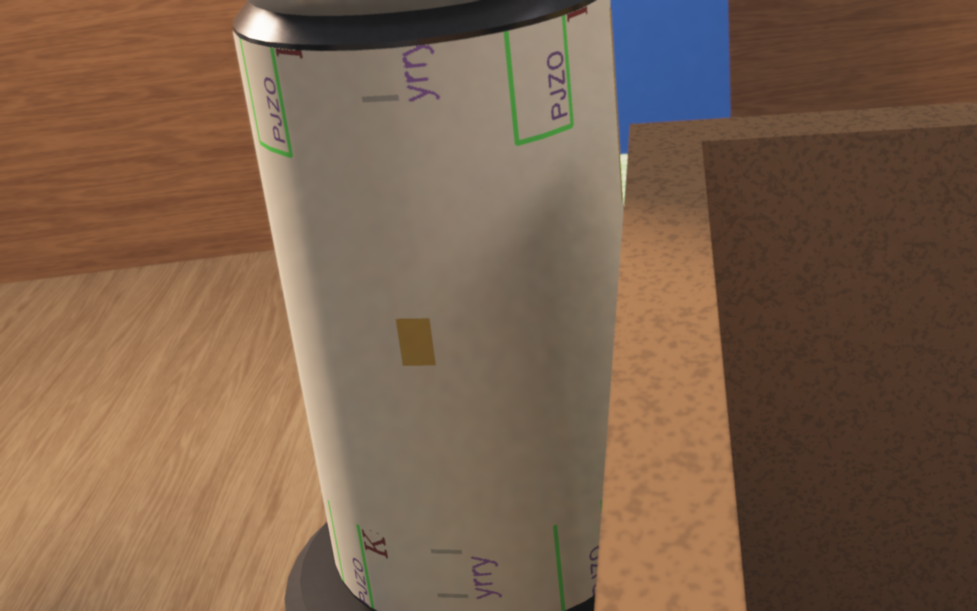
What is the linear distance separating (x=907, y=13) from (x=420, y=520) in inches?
102.82

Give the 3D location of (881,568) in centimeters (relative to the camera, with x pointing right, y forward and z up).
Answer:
(6.9, 21.6, -4.6)

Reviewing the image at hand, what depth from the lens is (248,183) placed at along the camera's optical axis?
2.644 meters

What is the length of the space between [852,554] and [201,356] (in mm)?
2137

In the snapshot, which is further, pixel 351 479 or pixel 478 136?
pixel 351 479

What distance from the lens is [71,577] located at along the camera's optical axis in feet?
5.546

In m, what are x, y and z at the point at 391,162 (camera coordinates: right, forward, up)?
(-0.015, 0.197, 0.023)

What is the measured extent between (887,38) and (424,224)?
2.618m

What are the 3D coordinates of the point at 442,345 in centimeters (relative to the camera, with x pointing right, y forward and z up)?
(-0.8, 21.0, -0.7)

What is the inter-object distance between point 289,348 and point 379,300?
81.92 inches

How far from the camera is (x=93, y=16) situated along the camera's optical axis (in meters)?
2.476

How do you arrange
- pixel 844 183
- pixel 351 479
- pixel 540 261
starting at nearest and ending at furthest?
1. pixel 844 183
2. pixel 540 261
3. pixel 351 479

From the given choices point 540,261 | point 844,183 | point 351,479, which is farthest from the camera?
point 351,479

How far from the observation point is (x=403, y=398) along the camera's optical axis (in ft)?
0.709

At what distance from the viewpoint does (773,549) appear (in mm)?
217

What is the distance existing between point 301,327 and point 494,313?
0.127 ft

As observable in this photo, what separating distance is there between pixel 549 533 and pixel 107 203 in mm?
2560

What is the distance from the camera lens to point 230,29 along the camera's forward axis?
8.223 feet

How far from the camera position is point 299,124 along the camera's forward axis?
0.658ft

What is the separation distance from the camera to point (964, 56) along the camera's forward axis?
264.3 centimetres

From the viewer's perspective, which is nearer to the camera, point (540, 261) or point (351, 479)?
point (540, 261)

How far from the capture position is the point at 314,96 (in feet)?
0.644

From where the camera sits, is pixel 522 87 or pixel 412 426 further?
pixel 412 426
